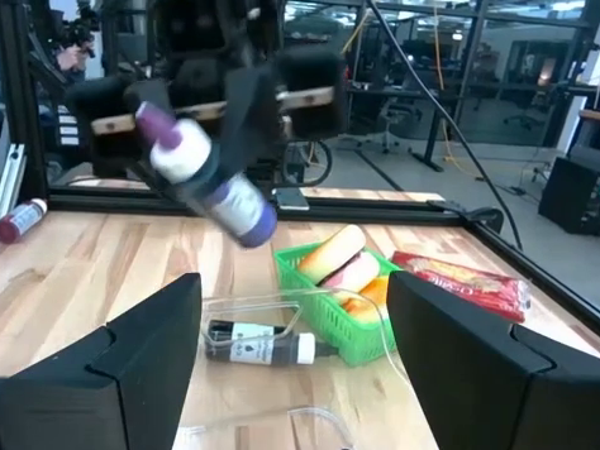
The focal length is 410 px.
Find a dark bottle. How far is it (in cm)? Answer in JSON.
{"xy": [294, 349], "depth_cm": 36.4}
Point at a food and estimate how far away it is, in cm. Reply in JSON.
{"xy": [493, 291], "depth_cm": 49.2}
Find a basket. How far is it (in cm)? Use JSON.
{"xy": [352, 335], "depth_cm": 37.2}
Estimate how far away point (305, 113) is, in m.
0.28
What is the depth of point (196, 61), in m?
0.28
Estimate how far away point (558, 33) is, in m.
4.36
